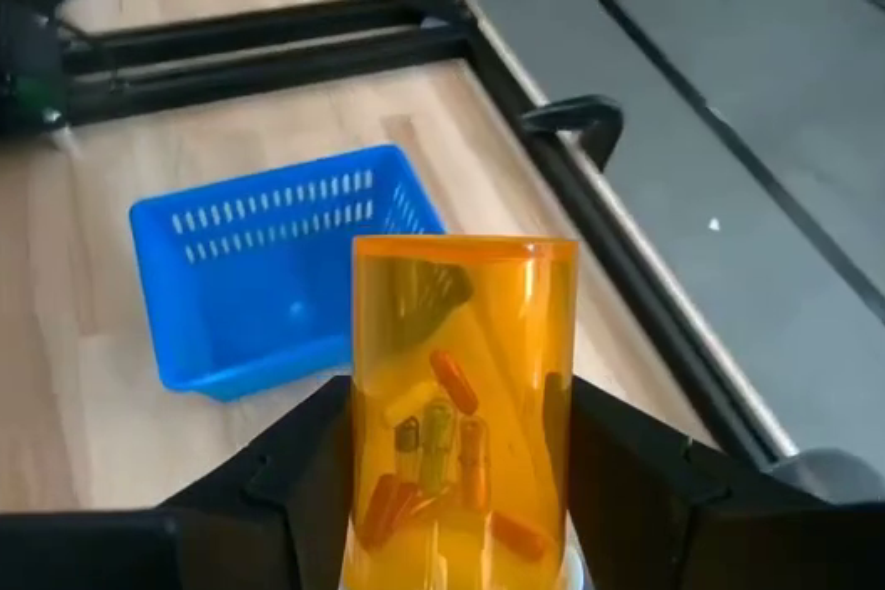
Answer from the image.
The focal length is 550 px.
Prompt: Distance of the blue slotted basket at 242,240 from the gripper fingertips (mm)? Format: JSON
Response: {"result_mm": 252}

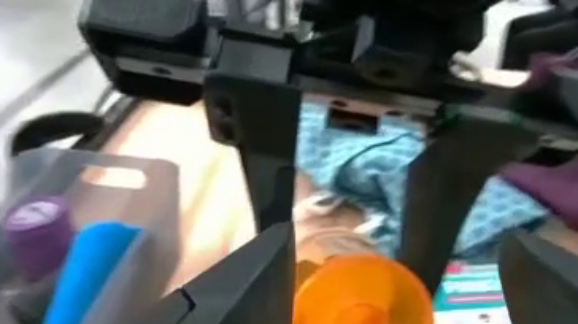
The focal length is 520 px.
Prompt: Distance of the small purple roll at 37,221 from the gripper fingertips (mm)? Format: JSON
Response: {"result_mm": 370}

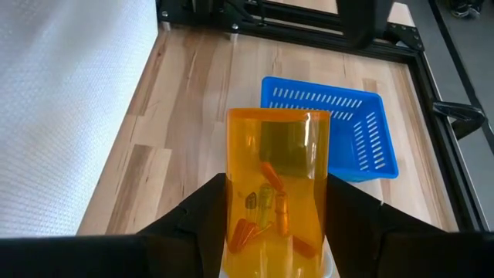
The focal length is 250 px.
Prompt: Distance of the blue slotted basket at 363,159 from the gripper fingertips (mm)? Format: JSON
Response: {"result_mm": 245}

